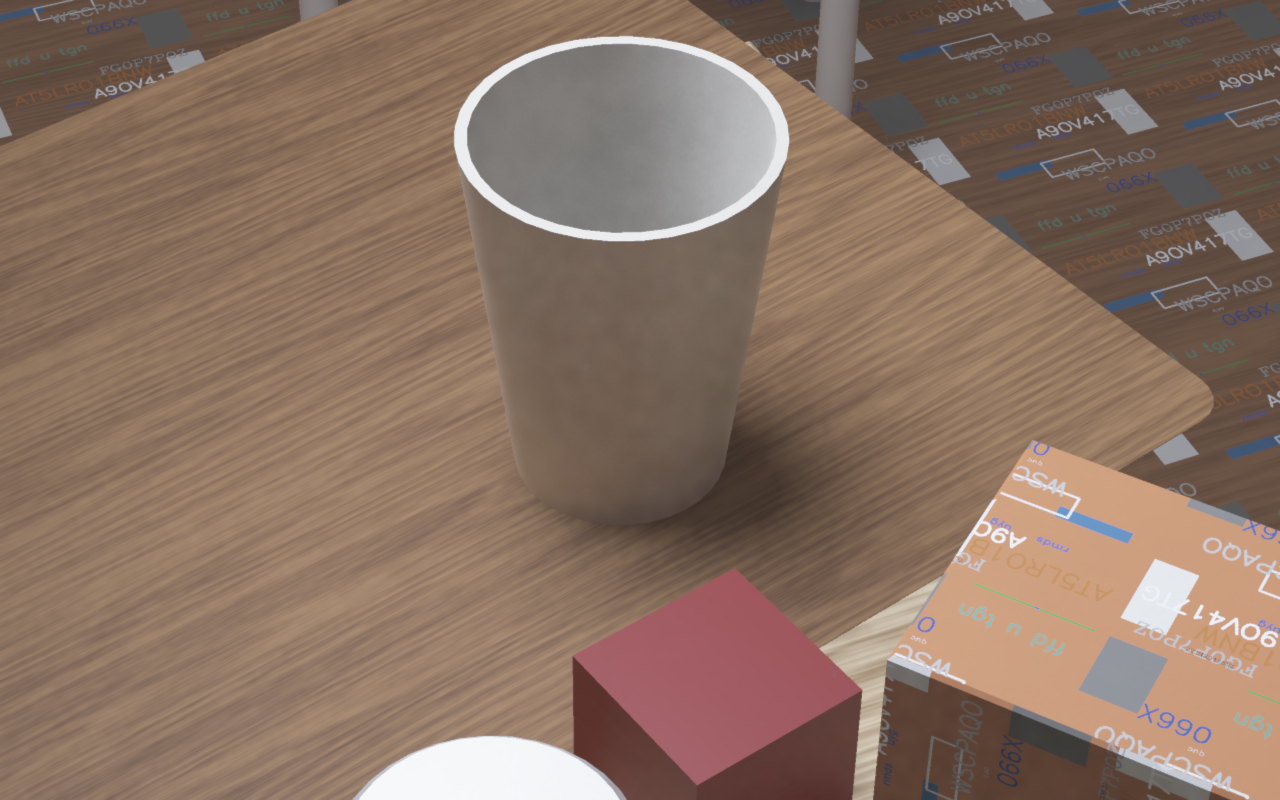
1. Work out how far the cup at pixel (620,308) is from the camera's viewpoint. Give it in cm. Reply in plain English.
67.3 centimetres from the camera.
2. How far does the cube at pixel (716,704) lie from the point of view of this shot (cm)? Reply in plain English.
I'd say 62.9 centimetres.
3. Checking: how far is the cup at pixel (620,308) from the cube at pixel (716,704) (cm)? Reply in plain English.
Somewhere around 10.2 centimetres.
